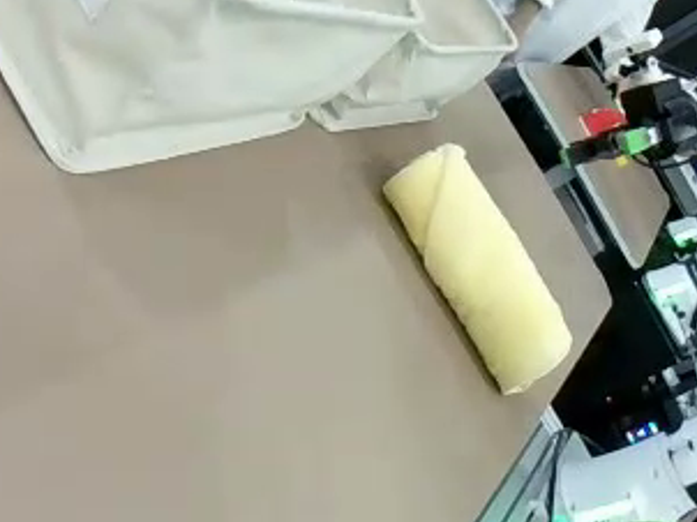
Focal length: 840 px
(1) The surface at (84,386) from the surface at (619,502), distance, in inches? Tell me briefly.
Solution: The distance separating the surface at (84,386) and the surface at (619,502) is roughly 32.1 inches.
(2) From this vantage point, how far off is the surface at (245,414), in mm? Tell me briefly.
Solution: The surface at (245,414) is at a depth of 444 millimetres.
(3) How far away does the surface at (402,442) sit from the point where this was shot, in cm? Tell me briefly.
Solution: In camera coordinates, the surface at (402,442) has a depth of 55.1 centimetres.
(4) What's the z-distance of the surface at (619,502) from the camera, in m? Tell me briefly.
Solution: Measured from the camera, the surface at (619,502) is 0.989 metres away.
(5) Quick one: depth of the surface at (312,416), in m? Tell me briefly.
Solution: Seen from the camera, the surface at (312,416) lies at a depth of 0.489 metres.
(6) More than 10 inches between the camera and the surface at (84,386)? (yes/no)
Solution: yes
